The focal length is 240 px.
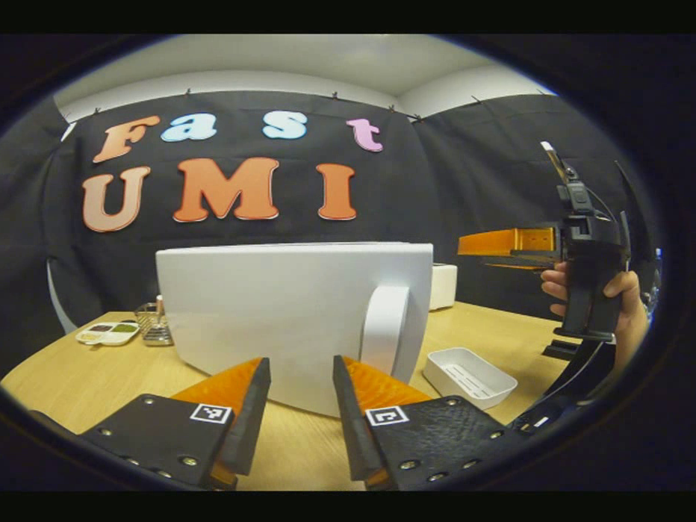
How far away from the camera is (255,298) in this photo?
0.703ft

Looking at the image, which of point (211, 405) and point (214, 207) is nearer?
point (211, 405)

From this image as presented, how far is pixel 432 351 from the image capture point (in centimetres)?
41.9

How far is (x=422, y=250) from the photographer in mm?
166

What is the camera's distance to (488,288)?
79.3cm

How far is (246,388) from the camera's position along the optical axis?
94 millimetres

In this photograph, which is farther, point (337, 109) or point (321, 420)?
point (337, 109)

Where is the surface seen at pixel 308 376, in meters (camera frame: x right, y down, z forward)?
(-0.035, 0.133, 0.214)

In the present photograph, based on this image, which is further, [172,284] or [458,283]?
[458,283]

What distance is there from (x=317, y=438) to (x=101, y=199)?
106.8 centimetres

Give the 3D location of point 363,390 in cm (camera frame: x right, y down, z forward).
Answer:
(1.1, 7.1, 10.1)

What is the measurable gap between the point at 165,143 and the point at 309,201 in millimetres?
647

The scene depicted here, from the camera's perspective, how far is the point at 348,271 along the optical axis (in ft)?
0.603

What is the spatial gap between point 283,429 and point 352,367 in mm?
181

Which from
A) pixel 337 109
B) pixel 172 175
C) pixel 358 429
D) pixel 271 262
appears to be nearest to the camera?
pixel 358 429

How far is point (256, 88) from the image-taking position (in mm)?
872

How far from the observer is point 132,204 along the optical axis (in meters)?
0.576

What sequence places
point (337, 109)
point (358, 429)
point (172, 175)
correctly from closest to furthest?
point (358, 429), point (172, 175), point (337, 109)

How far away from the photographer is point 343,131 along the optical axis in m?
0.882

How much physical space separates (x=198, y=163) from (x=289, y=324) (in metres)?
0.827

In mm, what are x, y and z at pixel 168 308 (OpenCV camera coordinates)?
(-267, 83, 278)

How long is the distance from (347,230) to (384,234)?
161 mm

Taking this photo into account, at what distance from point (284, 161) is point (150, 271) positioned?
2.258 ft
